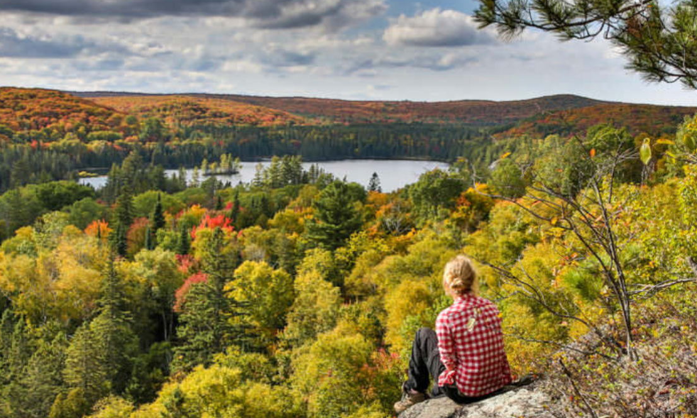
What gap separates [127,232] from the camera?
208 ft

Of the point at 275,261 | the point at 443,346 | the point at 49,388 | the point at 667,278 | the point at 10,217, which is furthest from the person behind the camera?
the point at 10,217

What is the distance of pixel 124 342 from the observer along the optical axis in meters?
36.1

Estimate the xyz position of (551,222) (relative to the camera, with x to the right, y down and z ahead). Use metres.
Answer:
(1.86, 0.12, 5.22)

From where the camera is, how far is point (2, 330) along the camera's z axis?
36.2 metres

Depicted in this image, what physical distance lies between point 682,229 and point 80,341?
30.7m

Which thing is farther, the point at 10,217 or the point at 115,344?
the point at 10,217

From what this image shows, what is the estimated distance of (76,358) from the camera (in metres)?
31.1

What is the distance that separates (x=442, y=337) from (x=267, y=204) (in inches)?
2604

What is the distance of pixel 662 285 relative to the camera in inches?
241

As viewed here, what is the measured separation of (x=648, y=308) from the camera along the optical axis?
6.36 m

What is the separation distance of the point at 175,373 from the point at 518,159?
103 ft

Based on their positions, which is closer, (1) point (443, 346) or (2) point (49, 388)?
(1) point (443, 346)

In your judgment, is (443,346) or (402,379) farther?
(402,379)

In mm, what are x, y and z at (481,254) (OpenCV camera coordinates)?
(6749, 2368, 28853)

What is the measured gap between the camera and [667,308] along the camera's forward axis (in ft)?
20.1

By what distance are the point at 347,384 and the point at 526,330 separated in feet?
28.4

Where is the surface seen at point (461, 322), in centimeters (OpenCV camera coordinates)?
(108, 110, 540)

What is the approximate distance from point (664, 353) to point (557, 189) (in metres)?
1.69

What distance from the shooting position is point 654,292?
264 inches

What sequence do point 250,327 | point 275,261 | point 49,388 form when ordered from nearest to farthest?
point 49,388
point 250,327
point 275,261

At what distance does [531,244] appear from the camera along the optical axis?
3057cm

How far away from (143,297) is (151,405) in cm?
1982
